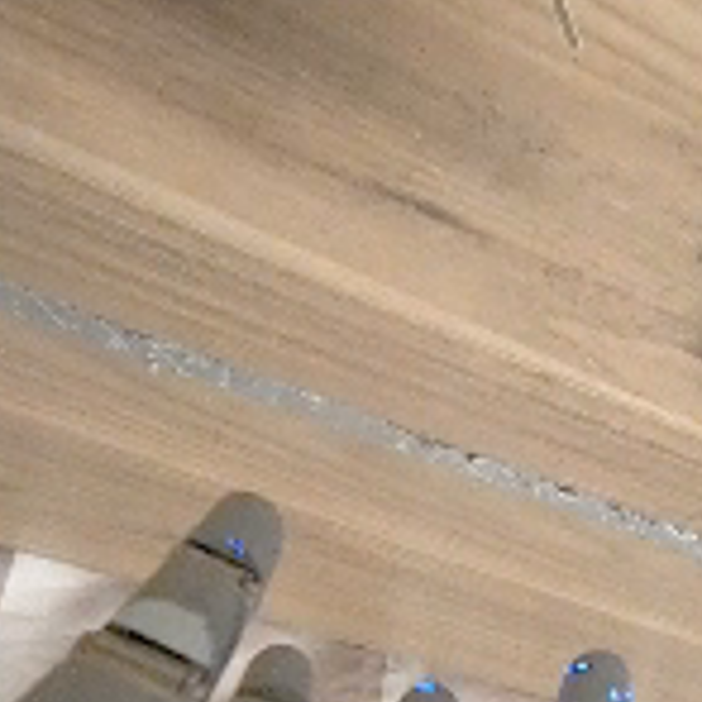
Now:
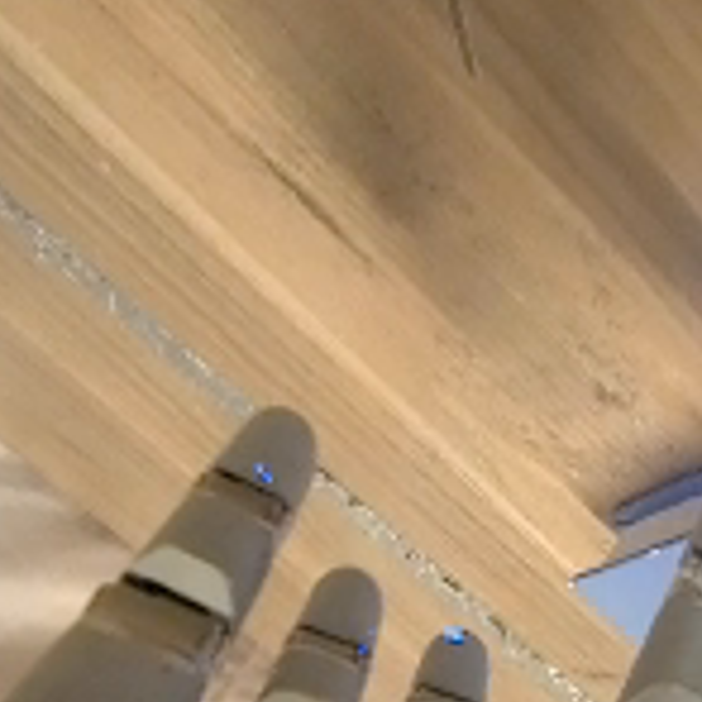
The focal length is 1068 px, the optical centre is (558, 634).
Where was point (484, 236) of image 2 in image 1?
[590, 170]
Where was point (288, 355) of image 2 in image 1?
[405, 351]
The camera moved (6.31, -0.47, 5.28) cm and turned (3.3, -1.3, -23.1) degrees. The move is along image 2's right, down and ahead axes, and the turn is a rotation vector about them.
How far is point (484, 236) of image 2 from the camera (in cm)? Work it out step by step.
In image 1: (590, 170)
Lens distortion: small, but non-square pixels can throw off triangulation
Depth by eye ≈ 20.4 cm
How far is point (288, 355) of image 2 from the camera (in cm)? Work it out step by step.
In image 1: (405, 351)
Lens distortion: small, but non-square pixels can throw off triangulation
Depth by eye ≈ 28.6 cm
